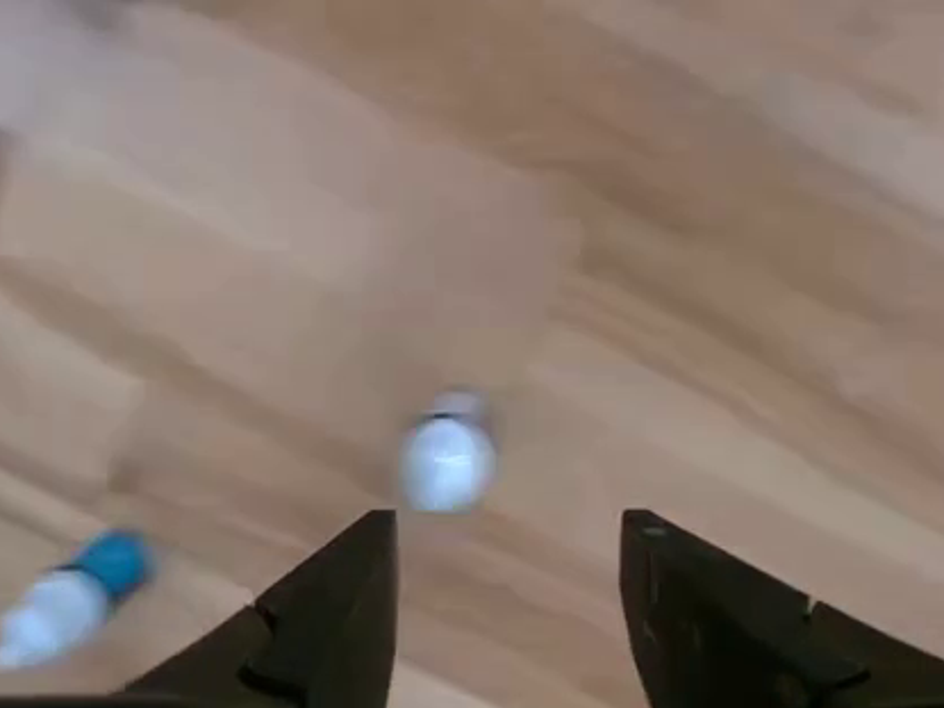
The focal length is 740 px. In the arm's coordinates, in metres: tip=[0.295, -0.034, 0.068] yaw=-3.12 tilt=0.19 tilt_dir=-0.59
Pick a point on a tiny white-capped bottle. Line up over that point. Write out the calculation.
Tiny white-capped bottle: pixel (446, 463)
Where the gripper would land: (535, 419)
Gap right in the image ≈ -0.017 m
Gap up in the image ≈ -0.002 m
Image right, in the arm's axes = (cos(yaw), sin(yaw)) = (cos(-3.12), sin(-3.12)) = (-1.000, -0.022)
Image up, in the arm's axes = (-sin(yaw), cos(yaw)) = (0.022, -1.000)
Move = gap right × image right + gap up × image up = -0.017 × (-1.000, -0.022) + (-0.002) × (0.022, -1.000) = (0.017, 0.002) m
Target = tip + move = (0.295, -0.034) + (0.017, 0.002) = (0.312, -0.032) m
Length of the move = √(0.017² + 0.002²) = 0.017 m
Already lined up (within 0.02 m)? 0.017 < 0.02, so yes
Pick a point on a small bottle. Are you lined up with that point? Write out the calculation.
Small bottle: pixel (78, 593)
Where the gripper would land: (535, 419)
Gap right in the image ≈ -0.108 m
Gap up in the image ≈ -0.042 m
Image right, in the arm's axes = (cos(yaw), sin(yaw)) = (cos(-3.12), sin(-3.12)) = (-1.000, -0.022)
Image up, in the arm's axes = (-sin(yaw), cos(yaw)) = (0.022, -1.000)
Move = gap right × image right + gap up × image up = -0.108 × (-1.000, -0.022) + (-0.042) × (0.022, -1.000) = (0.107, 0.044) m
Target = tip + move = (0.295, -0.034) + (0.107, 0.044) = (0.402, 0.010) m
Length of the move = √(0.107² + 0.044²) = 0.116 m
Lined up (within 0.02 m)? 0.116 ≥ 0.02, so no
